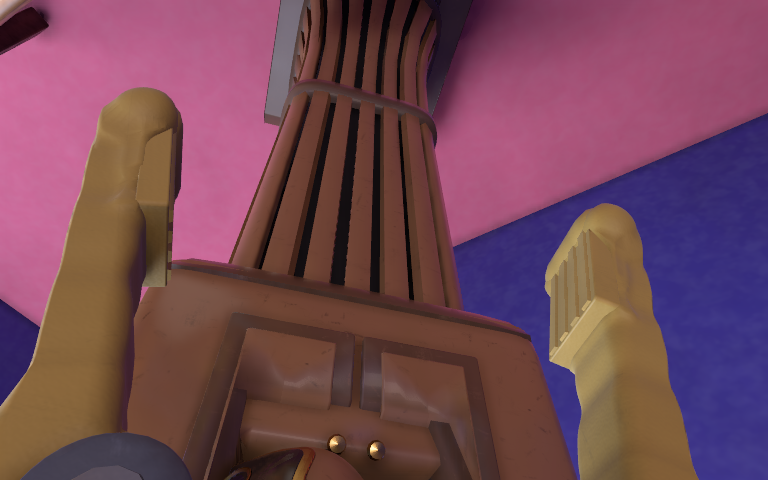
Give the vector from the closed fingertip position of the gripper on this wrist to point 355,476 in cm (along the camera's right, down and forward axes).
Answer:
(-1.5, 14.0, 14.2)

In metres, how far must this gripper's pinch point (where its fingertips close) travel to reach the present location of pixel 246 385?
0.233

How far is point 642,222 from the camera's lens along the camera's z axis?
152.6 centimetres

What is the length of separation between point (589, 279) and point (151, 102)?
4.05 inches

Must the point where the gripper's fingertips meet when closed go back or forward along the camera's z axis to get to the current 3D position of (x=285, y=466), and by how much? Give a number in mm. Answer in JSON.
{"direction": "forward", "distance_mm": 128}

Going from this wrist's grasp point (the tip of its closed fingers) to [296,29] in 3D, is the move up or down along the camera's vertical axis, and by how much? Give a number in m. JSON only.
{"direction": "up", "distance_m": 0.527}

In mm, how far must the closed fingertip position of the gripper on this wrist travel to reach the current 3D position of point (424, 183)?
532

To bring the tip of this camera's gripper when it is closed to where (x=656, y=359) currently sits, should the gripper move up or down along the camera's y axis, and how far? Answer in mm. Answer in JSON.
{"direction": "down", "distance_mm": 35}

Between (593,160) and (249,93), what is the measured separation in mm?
1121

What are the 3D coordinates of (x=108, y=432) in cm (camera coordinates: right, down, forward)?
(-3.3, 2.3, 6.1)

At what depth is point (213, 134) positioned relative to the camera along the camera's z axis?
1.630m

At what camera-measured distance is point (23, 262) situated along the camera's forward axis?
1.952 meters

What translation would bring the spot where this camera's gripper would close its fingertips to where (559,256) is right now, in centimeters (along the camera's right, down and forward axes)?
(4.8, 1.6, 0.3)

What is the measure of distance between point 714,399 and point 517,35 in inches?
40.80

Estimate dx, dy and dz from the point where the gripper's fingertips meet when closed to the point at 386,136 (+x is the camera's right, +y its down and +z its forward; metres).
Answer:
(0.004, -0.137, 0.600)

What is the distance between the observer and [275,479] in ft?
0.842

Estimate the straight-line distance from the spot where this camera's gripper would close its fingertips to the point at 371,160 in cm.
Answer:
53.7

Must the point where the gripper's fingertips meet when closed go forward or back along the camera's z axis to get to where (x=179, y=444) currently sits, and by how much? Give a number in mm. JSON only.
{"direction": "forward", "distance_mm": 156}

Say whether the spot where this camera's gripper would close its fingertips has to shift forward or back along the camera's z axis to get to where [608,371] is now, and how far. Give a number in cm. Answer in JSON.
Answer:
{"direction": "back", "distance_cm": 3.7}

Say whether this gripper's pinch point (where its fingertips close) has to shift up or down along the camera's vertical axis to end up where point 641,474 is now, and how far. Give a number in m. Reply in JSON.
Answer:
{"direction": "down", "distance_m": 0.047}
